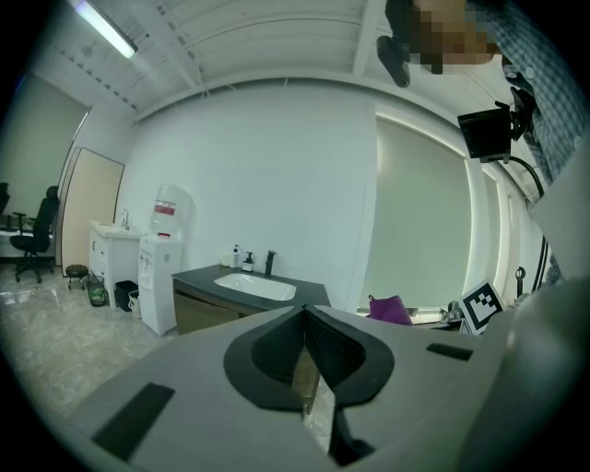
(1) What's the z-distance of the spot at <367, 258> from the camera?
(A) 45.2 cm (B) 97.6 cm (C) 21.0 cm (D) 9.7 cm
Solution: B
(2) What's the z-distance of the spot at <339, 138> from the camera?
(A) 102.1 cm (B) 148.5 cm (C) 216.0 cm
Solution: A
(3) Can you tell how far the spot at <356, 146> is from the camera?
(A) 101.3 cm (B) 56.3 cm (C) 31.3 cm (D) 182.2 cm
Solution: A
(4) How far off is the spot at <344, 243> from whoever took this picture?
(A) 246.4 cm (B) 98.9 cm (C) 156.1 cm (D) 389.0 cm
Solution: B
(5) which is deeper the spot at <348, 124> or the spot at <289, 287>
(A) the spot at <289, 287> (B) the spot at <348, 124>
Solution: B
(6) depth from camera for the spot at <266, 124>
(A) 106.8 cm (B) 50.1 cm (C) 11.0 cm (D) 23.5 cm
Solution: A
